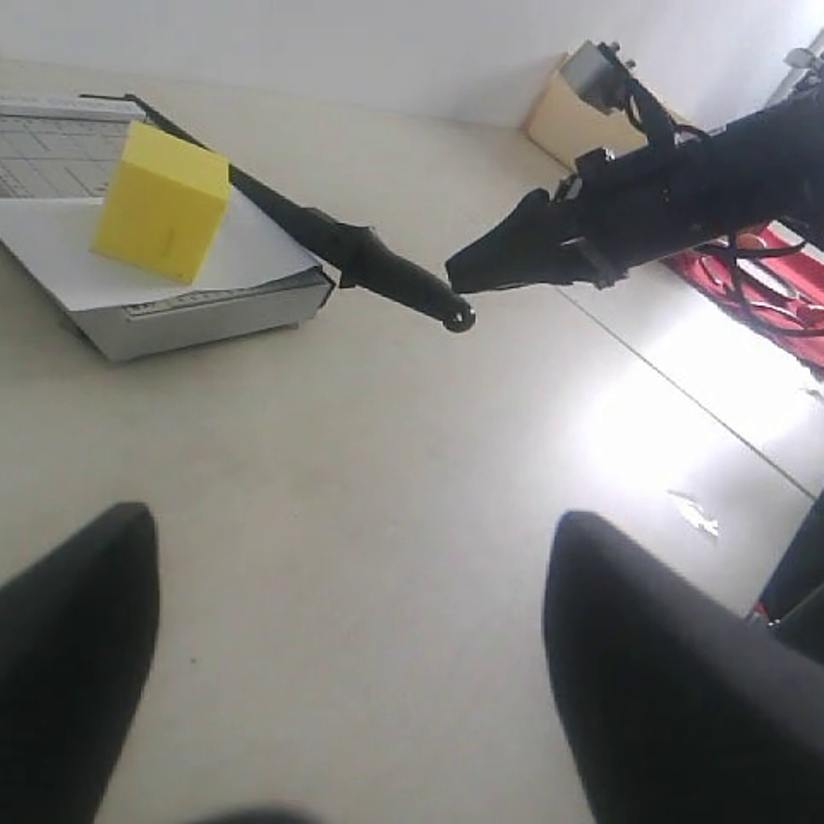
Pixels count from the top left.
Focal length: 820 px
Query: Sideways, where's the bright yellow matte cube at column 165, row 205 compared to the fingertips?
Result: Left 0.100 metres.
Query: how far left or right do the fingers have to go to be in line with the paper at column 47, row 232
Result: Left 0.168 metres.
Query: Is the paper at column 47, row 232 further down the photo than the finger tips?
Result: No.
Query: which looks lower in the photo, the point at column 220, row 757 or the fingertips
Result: The point at column 220, row 757.
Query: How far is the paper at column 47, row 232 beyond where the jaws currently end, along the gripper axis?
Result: 0.363 metres.
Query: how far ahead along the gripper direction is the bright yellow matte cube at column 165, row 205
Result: 0.358 metres.
